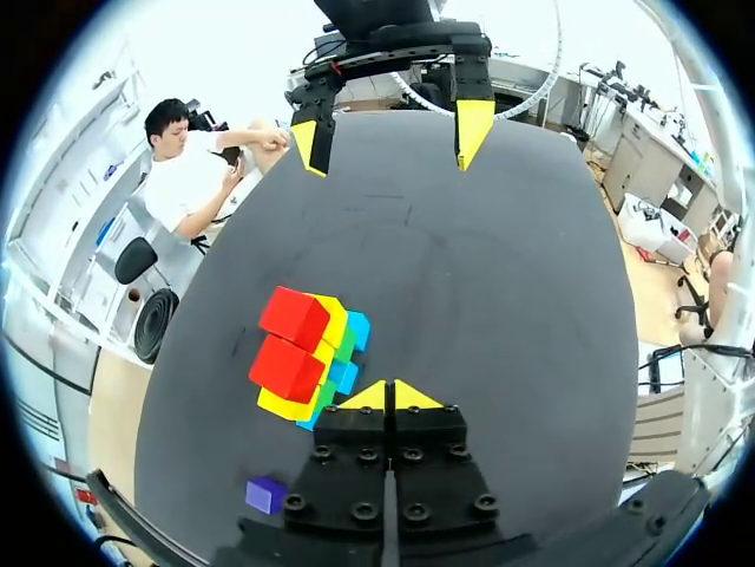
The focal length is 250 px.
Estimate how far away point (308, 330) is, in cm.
14.5
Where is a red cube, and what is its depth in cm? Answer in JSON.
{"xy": [295, 315], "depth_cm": 14.2}
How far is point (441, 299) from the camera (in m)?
0.262
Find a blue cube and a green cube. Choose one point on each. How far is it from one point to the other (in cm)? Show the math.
Blue cube: pixel (358, 319), depth ~ 23.2 cm
Green cube: pixel (345, 351), depth ~ 20.2 cm
Gap in the image plane ~ 2.5 cm
Depth gap = 23.2 - 20.2 = 3.0 cm
Distance = sqrt(gap in the image plane**2 + depth gap**2) = sqrt(2.5**2 + 3.0**2) = 3.9 cm
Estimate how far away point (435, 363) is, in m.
0.230
